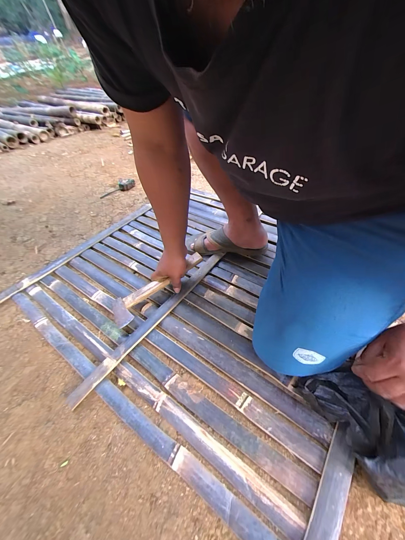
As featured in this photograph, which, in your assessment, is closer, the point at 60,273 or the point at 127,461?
the point at 127,461

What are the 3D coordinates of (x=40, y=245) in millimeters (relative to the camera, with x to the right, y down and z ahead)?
(-642, -99, 848)

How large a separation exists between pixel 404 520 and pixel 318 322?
313mm

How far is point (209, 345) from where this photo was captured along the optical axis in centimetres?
48.7

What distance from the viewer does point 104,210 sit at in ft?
3.164

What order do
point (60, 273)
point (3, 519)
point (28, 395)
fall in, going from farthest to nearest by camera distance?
point (60, 273)
point (28, 395)
point (3, 519)

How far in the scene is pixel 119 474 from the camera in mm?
358

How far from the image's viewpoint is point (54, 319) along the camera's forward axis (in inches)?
22.69

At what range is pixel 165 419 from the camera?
409mm

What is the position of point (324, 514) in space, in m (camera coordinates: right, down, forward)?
(0.173, 0.347, 0.302)

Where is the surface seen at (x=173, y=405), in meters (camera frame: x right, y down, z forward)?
(-0.056, 0.263, 0.415)

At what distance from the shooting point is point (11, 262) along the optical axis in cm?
76.5

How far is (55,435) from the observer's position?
402mm

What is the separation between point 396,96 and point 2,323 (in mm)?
859

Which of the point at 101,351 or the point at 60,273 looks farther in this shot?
the point at 60,273

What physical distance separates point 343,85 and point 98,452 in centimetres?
56.6

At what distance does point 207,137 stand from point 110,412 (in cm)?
51.0

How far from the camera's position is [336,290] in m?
0.290

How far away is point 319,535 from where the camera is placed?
11.41 inches

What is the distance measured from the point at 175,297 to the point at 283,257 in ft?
1.016

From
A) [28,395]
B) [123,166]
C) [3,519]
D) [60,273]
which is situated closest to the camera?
[3,519]

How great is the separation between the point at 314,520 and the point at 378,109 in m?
0.480
